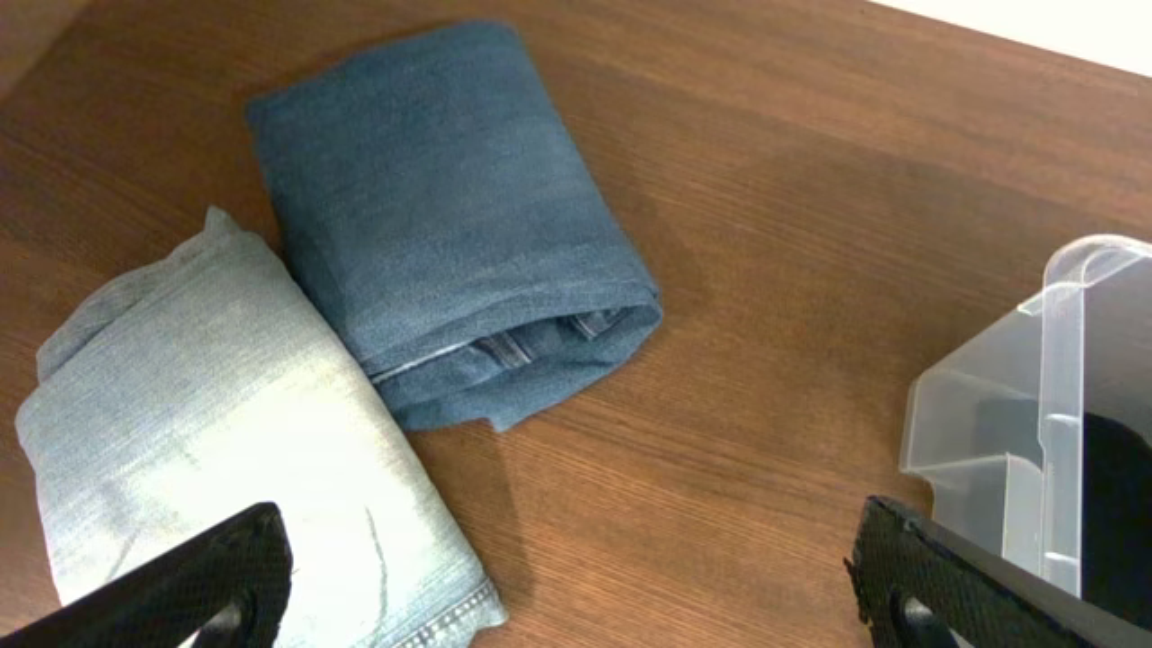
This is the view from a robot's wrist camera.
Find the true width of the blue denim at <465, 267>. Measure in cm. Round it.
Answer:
17 centimeters
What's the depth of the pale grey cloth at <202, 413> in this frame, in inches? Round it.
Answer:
11 inches
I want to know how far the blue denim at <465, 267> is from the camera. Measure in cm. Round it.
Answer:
31 centimeters
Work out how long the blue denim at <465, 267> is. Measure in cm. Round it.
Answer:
25 centimeters
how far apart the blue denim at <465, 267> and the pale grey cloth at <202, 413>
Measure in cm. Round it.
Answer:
15 centimeters
